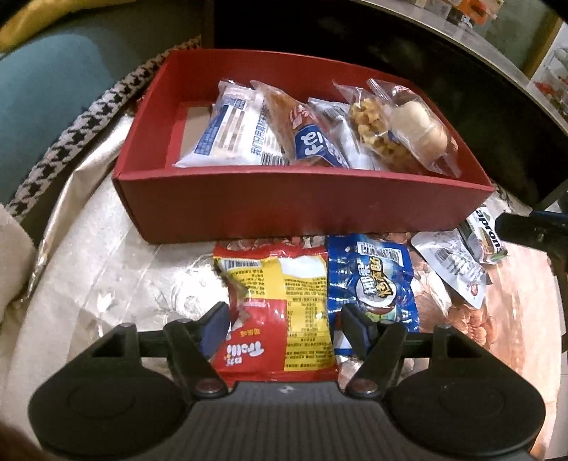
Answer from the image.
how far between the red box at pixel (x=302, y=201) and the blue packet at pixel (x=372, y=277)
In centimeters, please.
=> 7.0 centimeters
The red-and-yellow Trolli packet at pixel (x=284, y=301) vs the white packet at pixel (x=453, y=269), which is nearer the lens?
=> The red-and-yellow Trolli packet
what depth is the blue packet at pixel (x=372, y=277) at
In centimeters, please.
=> 17.1 centimeters
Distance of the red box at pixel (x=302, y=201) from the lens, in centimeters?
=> 15.6 centimeters
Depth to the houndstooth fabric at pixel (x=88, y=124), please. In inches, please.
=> 6.0 inches
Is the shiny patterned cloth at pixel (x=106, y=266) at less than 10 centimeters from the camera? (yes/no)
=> No
